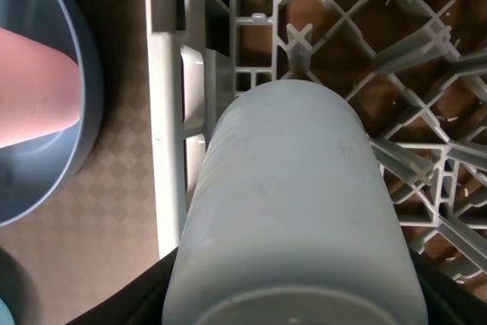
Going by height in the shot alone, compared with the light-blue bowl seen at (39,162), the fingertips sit lower.
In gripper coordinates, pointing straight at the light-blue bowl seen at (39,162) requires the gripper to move down.
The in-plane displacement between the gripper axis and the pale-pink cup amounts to 5.3 inches left and 2.0 inches up.
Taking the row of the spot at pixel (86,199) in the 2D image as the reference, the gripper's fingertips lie below it.
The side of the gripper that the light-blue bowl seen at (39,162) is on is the left.
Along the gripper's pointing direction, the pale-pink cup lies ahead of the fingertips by 3.6 inches.
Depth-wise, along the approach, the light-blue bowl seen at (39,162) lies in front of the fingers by 5.1 inches.
